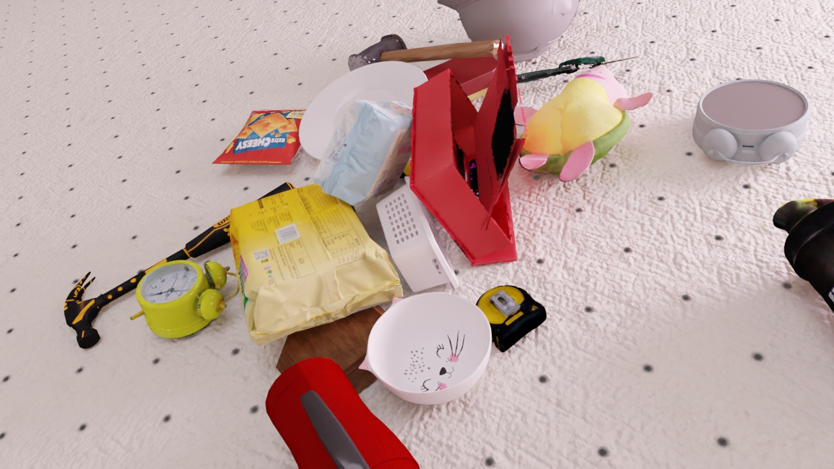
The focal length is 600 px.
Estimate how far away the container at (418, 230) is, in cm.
66.8
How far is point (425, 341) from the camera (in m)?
0.535
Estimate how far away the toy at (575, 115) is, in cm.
75.3
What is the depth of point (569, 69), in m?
0.862
